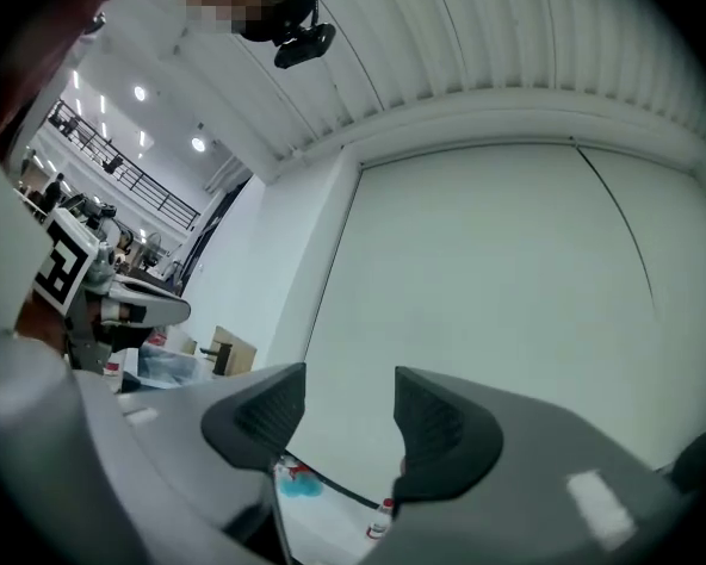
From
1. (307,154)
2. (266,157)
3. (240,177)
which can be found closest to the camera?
(307,154)

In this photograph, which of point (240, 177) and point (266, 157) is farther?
point (240, 177)

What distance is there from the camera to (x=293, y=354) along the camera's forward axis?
2.819ft

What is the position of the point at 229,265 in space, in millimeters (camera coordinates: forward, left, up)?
(1410, 1101, 151)

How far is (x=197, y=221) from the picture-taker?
14.730 feet

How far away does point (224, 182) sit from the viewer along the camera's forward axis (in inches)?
183.61

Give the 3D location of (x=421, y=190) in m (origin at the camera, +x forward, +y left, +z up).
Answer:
(0.997, -0.426, 0.571)

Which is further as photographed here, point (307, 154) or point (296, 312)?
point (307, 154)

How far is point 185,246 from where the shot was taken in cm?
404.5

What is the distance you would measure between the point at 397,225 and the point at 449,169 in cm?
54.7

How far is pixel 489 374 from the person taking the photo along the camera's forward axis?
50.4 centimetres

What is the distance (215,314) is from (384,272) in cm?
129.2

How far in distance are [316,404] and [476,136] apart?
6.384 ft

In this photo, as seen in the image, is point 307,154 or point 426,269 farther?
point 307,154

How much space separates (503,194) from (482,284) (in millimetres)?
544

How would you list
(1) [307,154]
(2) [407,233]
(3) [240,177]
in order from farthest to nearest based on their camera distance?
(3) [240,177]
(1) [307,154]
(2) [407,233]

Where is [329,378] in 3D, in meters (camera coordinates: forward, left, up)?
(0.784, 0.109, -0.452)

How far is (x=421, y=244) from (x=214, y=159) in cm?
695.8

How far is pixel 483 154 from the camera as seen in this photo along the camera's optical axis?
87.7 centimetres

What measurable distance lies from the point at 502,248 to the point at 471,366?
514mm

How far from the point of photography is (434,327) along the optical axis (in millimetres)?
670

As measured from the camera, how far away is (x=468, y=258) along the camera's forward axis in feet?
2.328

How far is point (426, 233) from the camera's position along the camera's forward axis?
2.827ft
